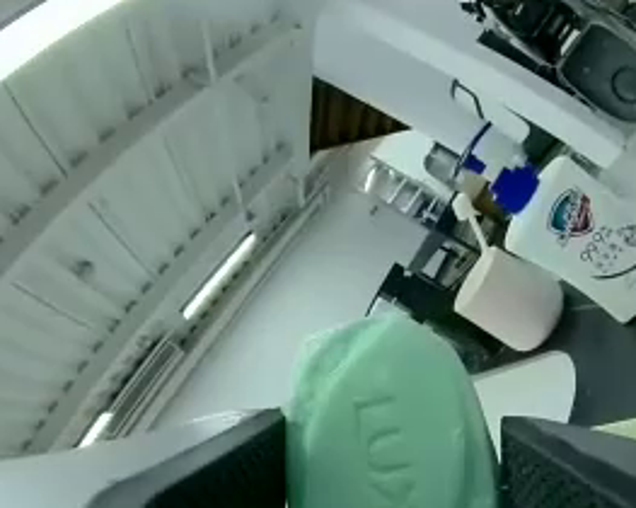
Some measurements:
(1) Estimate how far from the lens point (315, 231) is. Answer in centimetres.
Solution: Roughly 481 cm.
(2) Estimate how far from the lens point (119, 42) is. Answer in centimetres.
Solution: Roughly 183 cm.
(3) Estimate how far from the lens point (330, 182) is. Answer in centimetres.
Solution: Roughly 487 cm.
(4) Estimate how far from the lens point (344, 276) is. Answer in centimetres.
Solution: Roughly 455 cm.
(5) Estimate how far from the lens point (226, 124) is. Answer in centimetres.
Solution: Roughly 295 cm.
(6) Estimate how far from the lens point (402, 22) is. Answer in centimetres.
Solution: Roughly 219 cm.
